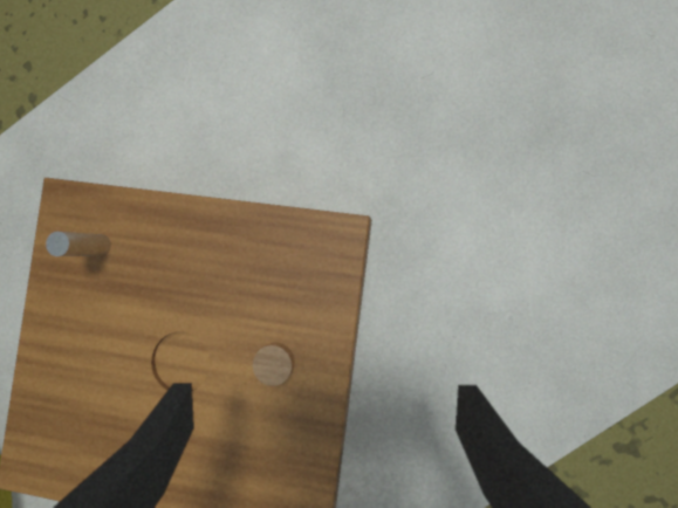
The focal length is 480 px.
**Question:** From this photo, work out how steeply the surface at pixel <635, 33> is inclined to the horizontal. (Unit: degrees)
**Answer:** 0

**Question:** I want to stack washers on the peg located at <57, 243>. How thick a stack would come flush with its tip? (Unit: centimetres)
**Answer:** 2.8

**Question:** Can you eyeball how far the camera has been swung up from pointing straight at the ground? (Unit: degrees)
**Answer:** 6

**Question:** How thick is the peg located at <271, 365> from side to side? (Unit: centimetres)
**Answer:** 1.6

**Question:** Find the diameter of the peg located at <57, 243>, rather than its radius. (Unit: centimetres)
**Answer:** 0.9

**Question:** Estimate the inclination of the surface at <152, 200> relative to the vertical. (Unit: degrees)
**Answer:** 90

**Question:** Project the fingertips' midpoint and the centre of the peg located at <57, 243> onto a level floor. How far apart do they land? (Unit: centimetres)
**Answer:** 11.7

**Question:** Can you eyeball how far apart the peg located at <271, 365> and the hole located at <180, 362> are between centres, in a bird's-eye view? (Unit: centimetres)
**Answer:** 4.1

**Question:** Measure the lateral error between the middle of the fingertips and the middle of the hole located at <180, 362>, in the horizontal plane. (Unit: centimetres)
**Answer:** 6.9

